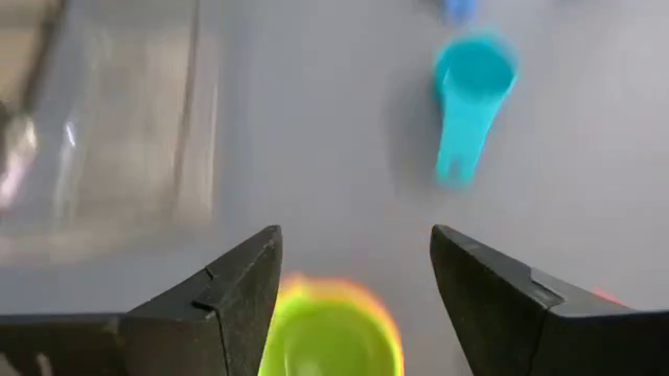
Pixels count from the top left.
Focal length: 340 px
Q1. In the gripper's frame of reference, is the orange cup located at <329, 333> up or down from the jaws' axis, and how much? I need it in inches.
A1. 4.0 in down

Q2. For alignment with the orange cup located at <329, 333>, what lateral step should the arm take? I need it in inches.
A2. 0.5 in left

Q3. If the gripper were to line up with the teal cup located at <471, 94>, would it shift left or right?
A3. right

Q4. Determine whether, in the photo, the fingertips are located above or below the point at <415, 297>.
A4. above

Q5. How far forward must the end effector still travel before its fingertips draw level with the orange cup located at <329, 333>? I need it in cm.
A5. 7.0 cm

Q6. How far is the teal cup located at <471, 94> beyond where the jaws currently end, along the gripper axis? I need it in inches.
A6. 7.5 in

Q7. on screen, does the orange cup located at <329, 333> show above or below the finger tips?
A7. below

